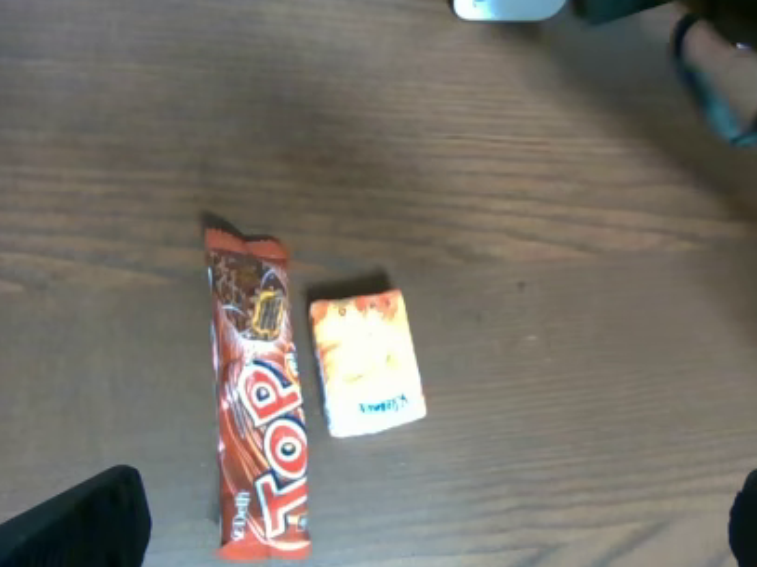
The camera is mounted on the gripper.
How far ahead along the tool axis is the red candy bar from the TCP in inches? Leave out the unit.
7.5
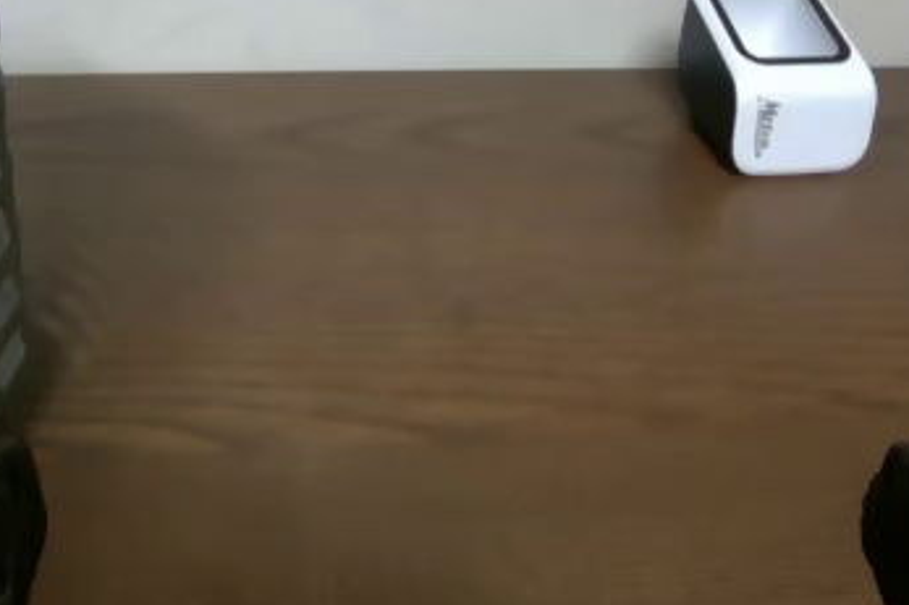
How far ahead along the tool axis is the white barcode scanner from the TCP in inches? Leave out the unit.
15.6
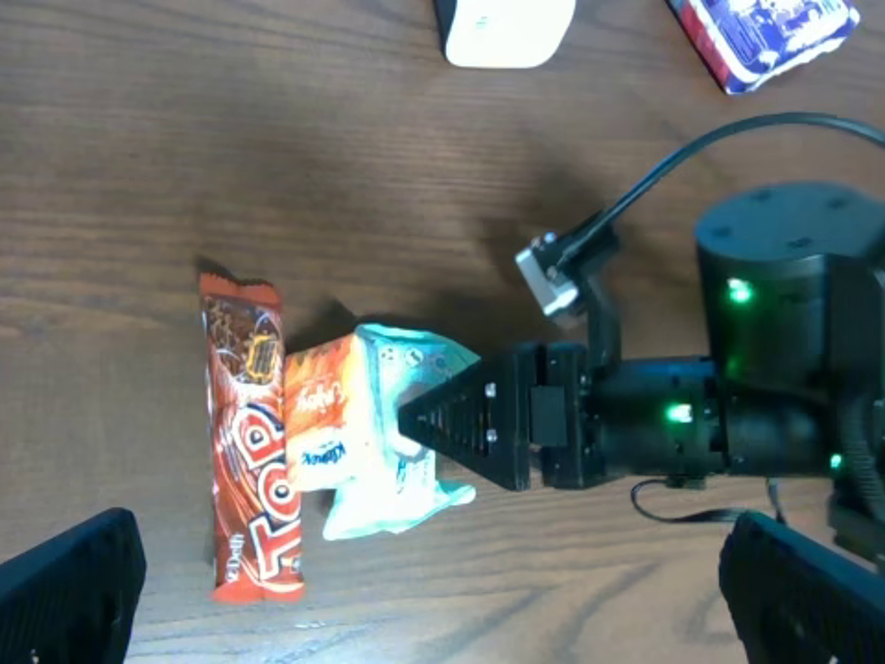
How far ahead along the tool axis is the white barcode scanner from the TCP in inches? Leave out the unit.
15.8
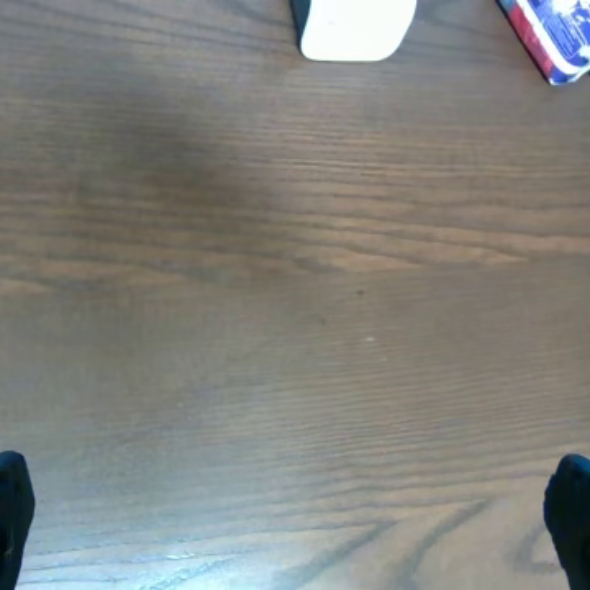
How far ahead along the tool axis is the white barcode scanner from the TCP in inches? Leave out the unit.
15.8
